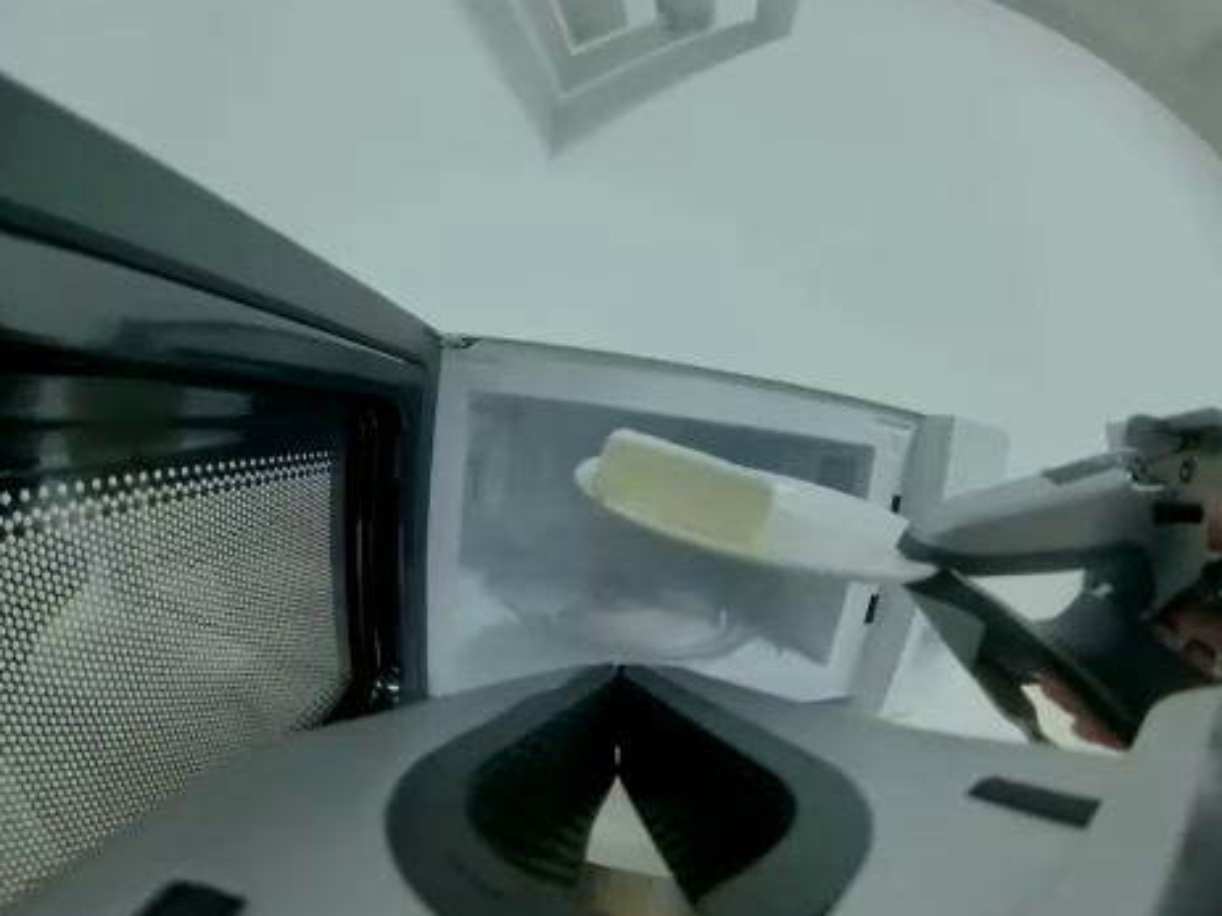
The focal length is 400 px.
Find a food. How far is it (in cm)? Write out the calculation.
Location: (690, 494)
Endpoints: (671, 527), (696, 451)
Apparent size = sqrt((696 - 671)^2 + (527 - 451)^2) = 80 px
Physical size: about 2.3 cm
Distance = focal length * physical size / apparent size = 400 * 2.3 / 80 = 11.5 cm
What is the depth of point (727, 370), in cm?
23.2
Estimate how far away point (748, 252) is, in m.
0.608
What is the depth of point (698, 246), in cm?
62.7
